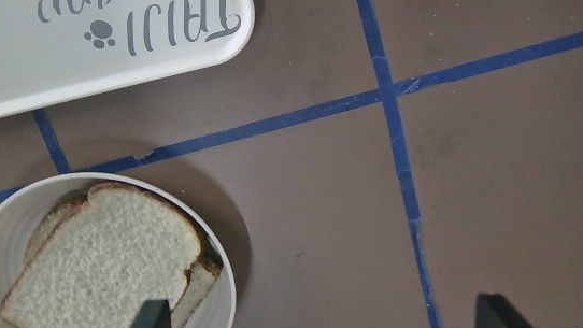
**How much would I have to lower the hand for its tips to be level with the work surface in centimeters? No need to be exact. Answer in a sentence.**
The tool tip's height over the work surface is 21 cm.

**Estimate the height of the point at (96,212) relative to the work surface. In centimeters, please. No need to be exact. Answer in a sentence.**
Measured up from the work surface, the point at (96,212) is at 3 cm.

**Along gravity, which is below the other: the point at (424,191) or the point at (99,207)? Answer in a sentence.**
The one that's lower is the point at (424,191).

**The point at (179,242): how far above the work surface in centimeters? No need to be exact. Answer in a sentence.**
Measured up from the work surface, the point at (179,242) is at 3 cm.

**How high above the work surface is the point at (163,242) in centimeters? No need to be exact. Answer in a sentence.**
Measured up from the work surface, the point at (163,242) is at 3 cm.

